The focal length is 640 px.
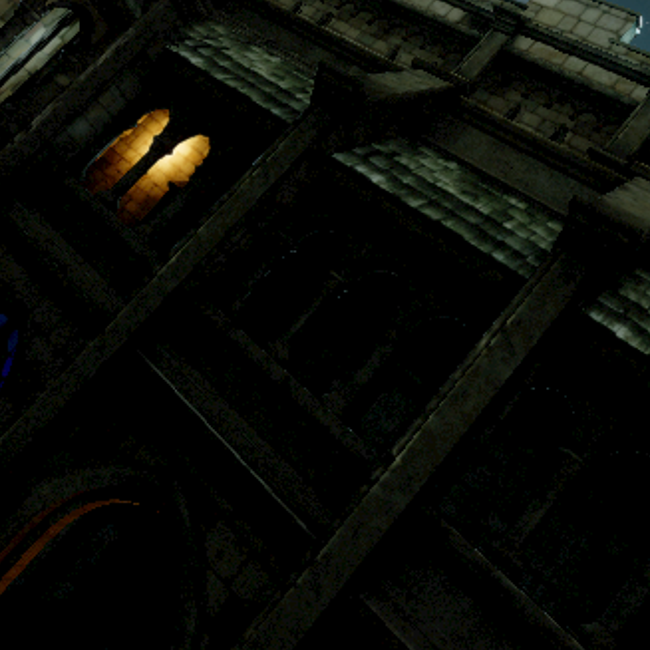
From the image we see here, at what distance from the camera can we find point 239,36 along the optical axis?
10.2 meters

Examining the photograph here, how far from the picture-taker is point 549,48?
12537 mm

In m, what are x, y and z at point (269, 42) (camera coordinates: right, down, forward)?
(-0.96, -4.88, 10.33)

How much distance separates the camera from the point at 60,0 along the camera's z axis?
805 centimetres

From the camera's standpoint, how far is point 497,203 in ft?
25.9

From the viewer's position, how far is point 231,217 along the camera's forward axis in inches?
296

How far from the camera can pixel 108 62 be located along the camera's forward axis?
8.75 meters

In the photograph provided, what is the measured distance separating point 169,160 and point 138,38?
5.43m

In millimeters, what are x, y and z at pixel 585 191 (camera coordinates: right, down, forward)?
(3396, -1792, 8219)

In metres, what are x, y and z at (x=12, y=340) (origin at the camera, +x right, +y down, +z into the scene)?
(-6.63, 0.24, 13.52)

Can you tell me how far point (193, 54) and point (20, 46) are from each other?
9294 millimetres

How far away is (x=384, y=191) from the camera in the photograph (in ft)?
26.2

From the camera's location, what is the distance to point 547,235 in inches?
298

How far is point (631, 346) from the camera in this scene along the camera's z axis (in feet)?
21.8
